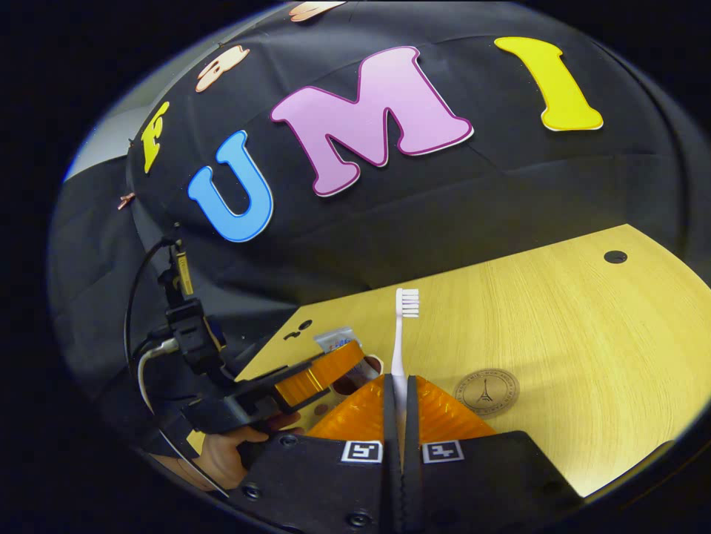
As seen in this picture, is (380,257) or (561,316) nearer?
(561,316)

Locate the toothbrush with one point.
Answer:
[398,356]

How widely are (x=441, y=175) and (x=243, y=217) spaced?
53.4 centimetres

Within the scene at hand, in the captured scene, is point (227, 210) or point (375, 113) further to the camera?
point (227, 210)

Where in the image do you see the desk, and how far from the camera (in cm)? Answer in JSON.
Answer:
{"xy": [582, 348], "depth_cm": 18.4}

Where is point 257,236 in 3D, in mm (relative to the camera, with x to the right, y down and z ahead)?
(-292, -100, 658)

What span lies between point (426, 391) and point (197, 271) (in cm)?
104.0

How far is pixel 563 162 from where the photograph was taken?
0.303m

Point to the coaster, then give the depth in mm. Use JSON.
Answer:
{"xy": [486, 391], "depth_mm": 232}

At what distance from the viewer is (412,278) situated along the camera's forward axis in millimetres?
628

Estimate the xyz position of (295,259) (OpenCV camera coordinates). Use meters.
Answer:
(-0.178, -0.026, 0.684)

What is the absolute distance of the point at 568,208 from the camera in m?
0.358

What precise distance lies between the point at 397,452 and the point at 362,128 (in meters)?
0.522

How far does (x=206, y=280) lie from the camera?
87.4 centimetres

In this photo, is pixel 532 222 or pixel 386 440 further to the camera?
pixel 532 222

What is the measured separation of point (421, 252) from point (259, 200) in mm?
446

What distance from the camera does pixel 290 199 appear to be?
55.5cm

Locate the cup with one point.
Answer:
(359, 368)

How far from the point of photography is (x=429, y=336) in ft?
1.311

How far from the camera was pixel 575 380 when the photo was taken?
0.155m

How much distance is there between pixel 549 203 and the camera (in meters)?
0.374
